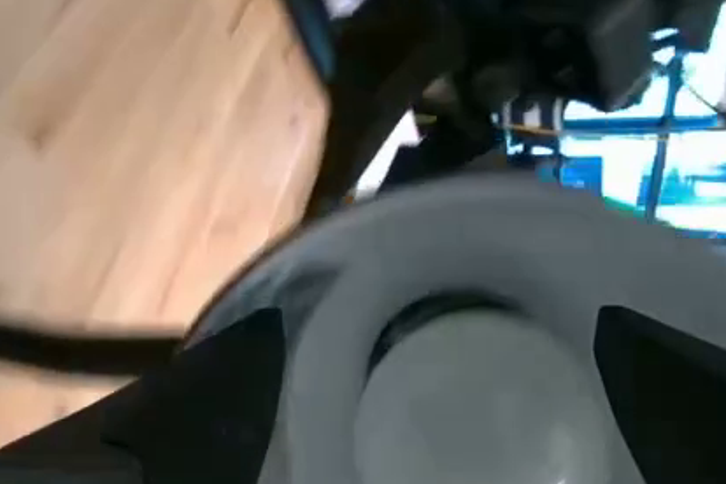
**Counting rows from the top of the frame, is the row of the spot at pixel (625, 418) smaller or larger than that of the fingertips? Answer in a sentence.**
The row number is larger for the spot at pixel (625, 418).

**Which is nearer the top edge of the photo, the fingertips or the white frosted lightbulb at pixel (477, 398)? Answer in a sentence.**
The fingertips are nearer the top of the photo than the white frosted lightbulb at pixel (477, 398).

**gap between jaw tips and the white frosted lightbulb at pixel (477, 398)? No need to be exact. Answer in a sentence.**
The fingertips are 4 cm from the white frosted lightbulb at pixel (477, 398).

